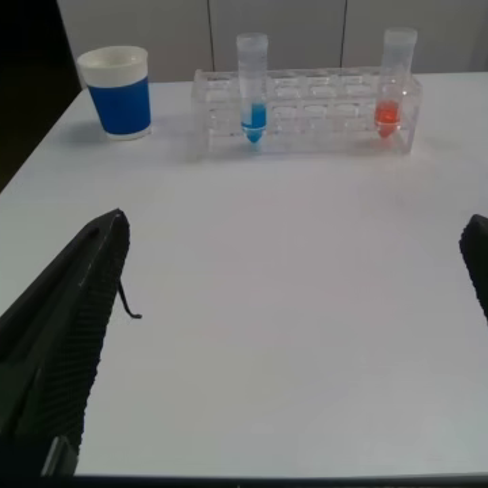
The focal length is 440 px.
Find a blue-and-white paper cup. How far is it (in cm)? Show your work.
Pixel: (113, 96)
Opposite edges: (111, 46), (116, 138)
Span in pixels = √((116 - 111)² + (138 - 46)²) = 92 px
Physical span ≈ 10.7 cm
Distance from the camera = focal length · physical span / span in pixels = 440 · 10.7 / 92 = 51.2 cm
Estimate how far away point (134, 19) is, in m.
1.220
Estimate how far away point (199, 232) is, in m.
0.389
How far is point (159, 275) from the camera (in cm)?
35.0
